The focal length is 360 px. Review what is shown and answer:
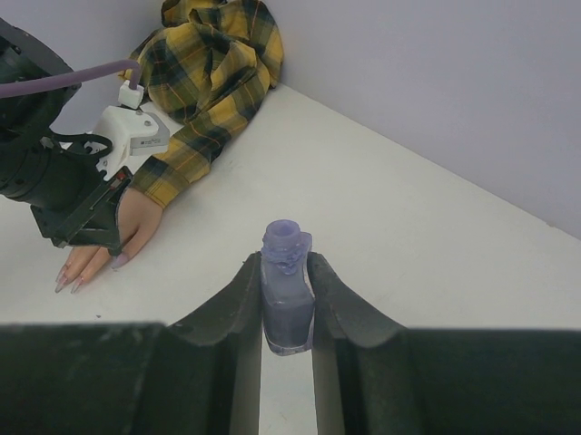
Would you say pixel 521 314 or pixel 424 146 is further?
pixel 424 146

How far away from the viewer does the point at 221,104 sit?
0.610 meters

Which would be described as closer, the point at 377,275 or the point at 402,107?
the point at 377,275

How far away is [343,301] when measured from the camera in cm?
9.4

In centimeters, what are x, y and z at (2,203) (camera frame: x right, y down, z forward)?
(-45.5, -2.9, 55.1)

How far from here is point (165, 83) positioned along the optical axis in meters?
0.631

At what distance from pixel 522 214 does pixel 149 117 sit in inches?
19.87

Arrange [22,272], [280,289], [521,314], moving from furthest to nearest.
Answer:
1. [22,272]
2. [521,314]
3. [280,289]

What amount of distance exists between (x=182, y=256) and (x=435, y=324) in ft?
1.084

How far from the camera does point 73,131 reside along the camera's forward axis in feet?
2.333

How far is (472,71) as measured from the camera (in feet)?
1.466

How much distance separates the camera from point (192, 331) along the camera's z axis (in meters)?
0.072

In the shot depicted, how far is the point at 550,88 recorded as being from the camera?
39.8 cm

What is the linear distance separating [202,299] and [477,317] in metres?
0.330

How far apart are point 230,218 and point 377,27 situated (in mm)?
348

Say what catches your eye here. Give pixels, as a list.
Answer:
- small purple glass bottle (287, 308)

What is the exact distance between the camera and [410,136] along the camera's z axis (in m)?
0.578

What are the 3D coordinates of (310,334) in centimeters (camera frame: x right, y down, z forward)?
(0.6, 3.9, 12.1)
